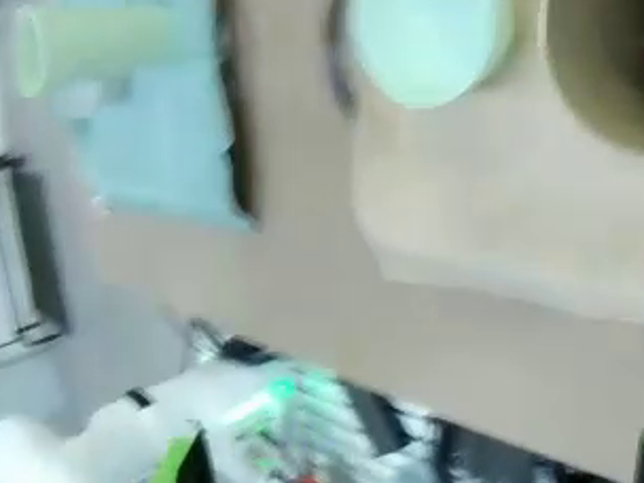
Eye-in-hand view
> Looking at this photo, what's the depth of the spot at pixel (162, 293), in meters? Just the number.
0.956
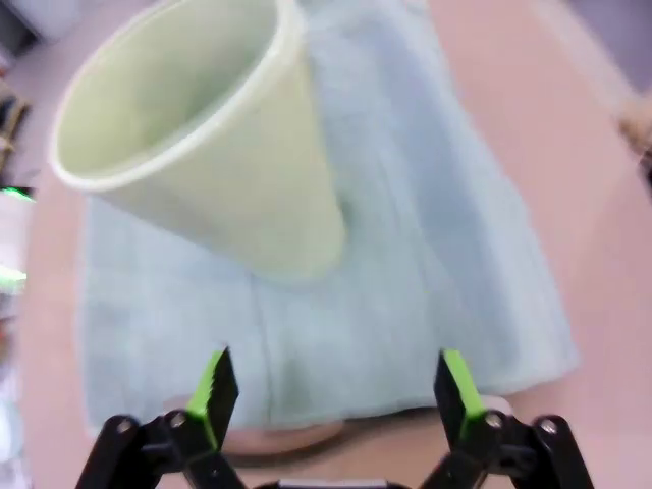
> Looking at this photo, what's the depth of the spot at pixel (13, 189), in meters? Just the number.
0.464
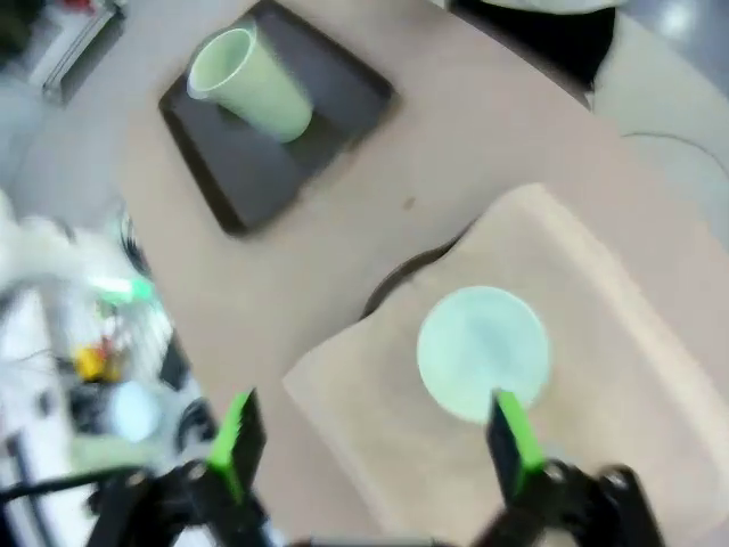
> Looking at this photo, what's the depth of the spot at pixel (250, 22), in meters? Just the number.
0.601
